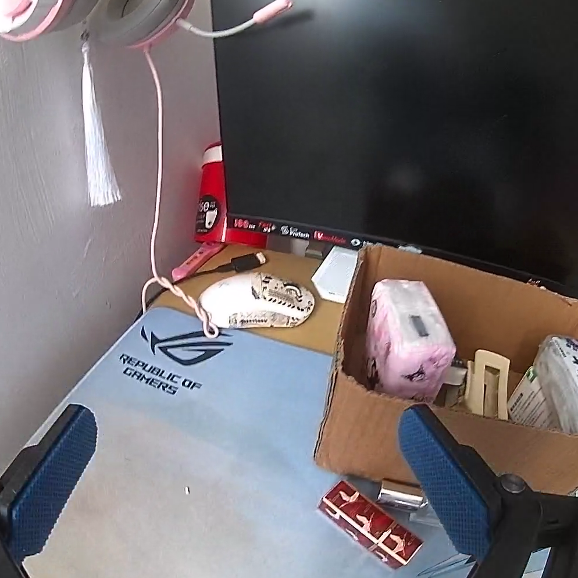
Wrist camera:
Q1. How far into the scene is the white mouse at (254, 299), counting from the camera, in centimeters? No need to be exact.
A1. Close to 35 centimeters.

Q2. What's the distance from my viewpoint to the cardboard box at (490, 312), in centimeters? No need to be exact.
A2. I'd estimate 27 centimeters.

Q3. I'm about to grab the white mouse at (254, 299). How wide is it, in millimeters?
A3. I'd say 55 millimeters.

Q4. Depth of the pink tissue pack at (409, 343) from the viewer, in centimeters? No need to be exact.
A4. Depth: 18 centimeters.

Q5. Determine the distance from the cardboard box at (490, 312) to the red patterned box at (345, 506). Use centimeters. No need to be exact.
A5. roughly 21 centimeters

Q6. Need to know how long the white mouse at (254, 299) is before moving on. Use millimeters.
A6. Roughly 118 millimeters.

